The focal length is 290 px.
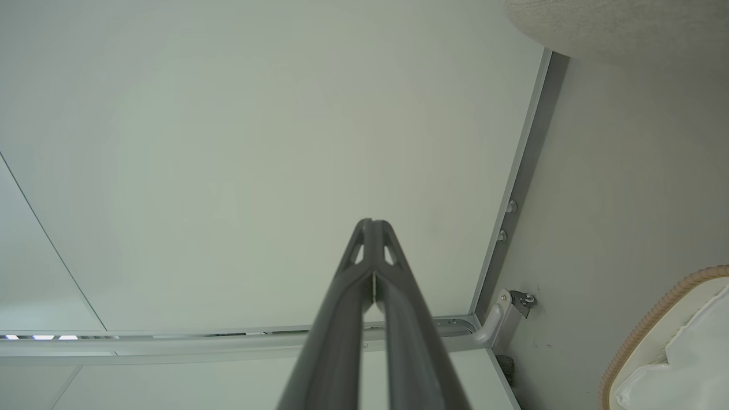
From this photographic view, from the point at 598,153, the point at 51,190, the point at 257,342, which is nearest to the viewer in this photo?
the point at 598,153

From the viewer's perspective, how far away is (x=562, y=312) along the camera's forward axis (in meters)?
0.63

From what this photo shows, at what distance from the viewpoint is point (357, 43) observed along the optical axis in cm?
53.6

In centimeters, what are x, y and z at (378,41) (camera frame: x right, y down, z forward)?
(2.7, -31.2, 53.6)

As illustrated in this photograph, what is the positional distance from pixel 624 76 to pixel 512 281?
1.850 ft

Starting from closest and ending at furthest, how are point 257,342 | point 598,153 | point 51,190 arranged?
point 598,153
point 51,190
point 257,342

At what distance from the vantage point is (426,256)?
2.627 feet

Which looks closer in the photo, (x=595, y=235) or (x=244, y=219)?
(x=595, y=235)

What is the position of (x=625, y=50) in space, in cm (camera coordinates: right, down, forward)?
(20.1, -11.9, 20.8)

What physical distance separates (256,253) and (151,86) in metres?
0.43

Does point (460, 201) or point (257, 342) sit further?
point (257, 342)

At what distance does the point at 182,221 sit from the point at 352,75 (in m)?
0.52

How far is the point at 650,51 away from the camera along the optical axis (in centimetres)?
19.0

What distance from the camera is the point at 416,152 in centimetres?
64.8

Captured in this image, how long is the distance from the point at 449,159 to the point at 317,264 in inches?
17.21

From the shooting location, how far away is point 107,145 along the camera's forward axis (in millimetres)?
573

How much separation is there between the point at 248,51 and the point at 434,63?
0.36 meters

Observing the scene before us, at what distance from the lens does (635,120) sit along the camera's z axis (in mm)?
456

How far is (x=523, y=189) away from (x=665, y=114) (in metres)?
0.36

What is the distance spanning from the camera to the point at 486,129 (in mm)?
633

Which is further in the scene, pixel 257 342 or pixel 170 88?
pixel 257 342

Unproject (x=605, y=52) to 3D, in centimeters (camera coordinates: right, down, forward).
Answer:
(20.5, -13.0, 23.1)

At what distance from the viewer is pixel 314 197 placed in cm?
68.3
